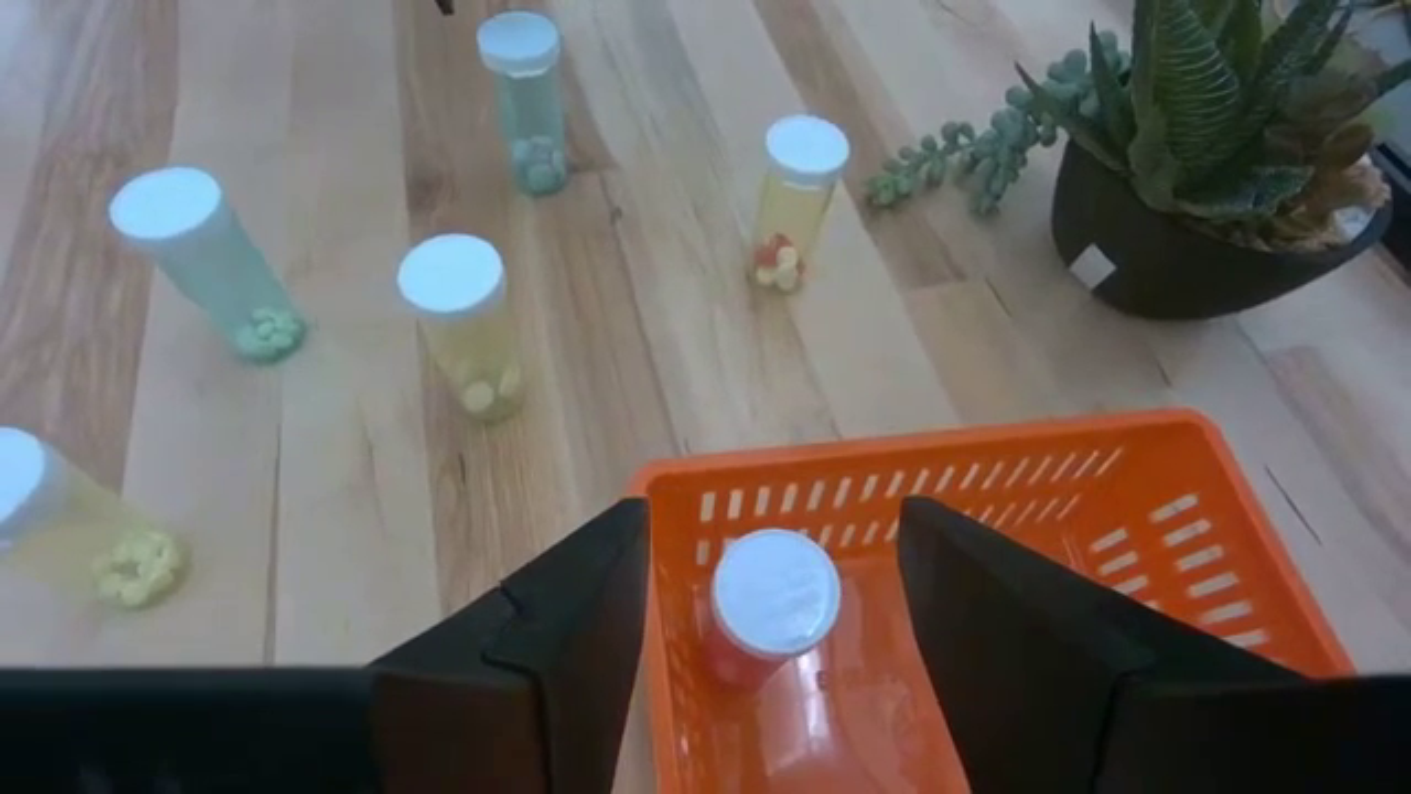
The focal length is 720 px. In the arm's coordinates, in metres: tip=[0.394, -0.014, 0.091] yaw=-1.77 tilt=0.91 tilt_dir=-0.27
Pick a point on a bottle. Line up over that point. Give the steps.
Bottle: pixel (774, 601)
Where the gripper would land: (740, 598)
Gap right in the picture ≈ 0.007 m
Gap up in the picture ≈ 0.000 m
Picture right, in the arm's axes = (cos(yaw), sin(yaw)) = (cos(-1.77), sin(-1.77)) = (-0.198, -0.980)
Picture up, in the arm's axes = (-sin(yaw), cos(yaw)) = (0.980, -0.198)
Move = gap right × picture right + gap up × picture up = 0.007 × (-0.198, -0.980) + 0.000 × (0.980, -0.198) = (-0.001, -0.007) m
Goal = tip + move = (0.394, -0.014) + (-0.001, -0.007) = (0.393, -0.021) m
Length of the move = √((-0.001)² + (-0.007)²) = 0.007 m
Lined up before moving (within 0.02 m)? 0.007 < 0.02, so yes
